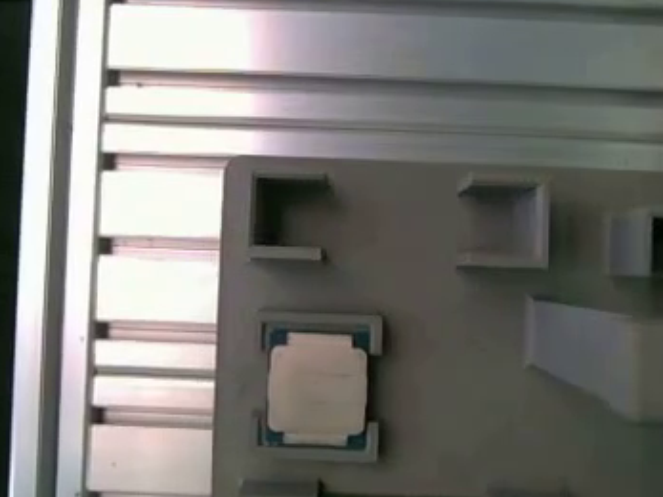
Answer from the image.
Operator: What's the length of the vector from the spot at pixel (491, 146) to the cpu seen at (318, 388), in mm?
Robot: 139 millimeters.
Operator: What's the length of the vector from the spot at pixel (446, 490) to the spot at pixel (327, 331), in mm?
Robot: 92 millimeters.
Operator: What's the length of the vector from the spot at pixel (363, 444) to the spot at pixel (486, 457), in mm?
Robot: 59 millimeters.
